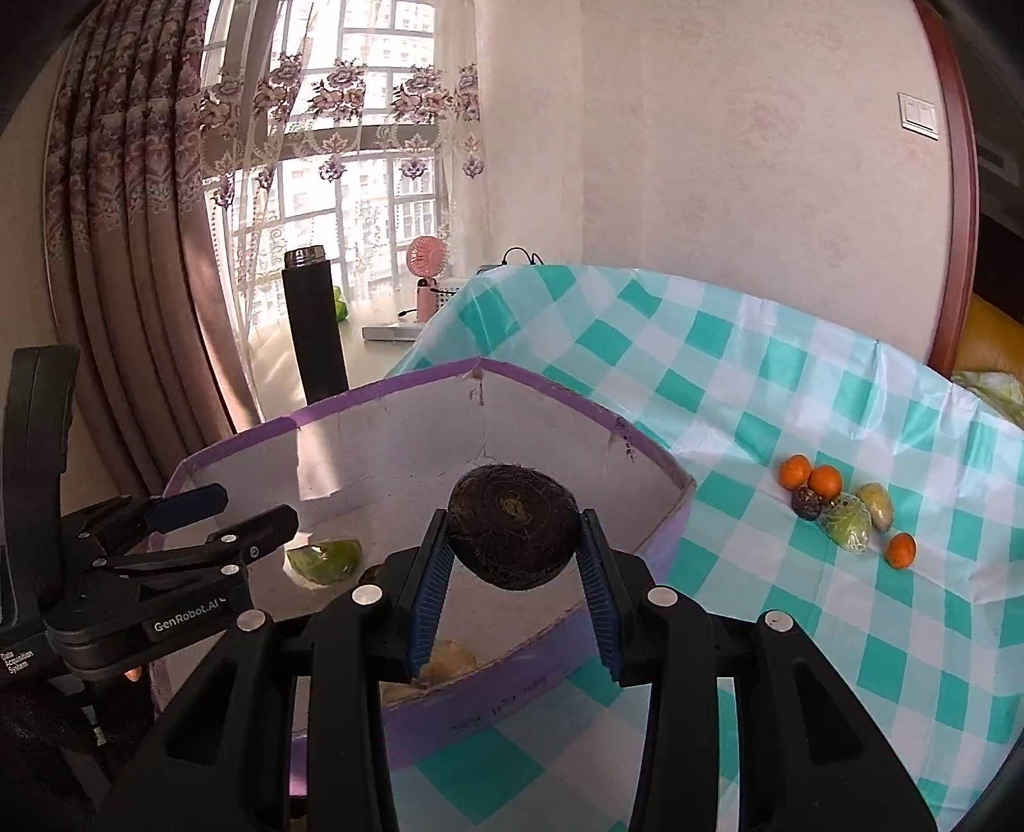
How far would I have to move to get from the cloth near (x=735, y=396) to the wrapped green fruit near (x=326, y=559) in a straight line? They're about 486 mm apart.
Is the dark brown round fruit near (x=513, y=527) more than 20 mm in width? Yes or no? Yes.
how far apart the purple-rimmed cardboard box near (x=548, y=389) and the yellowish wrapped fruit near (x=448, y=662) approx 224 mm
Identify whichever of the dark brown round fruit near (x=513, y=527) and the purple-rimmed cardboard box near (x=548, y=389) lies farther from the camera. The purple-rimmed cardboard box is deeper.
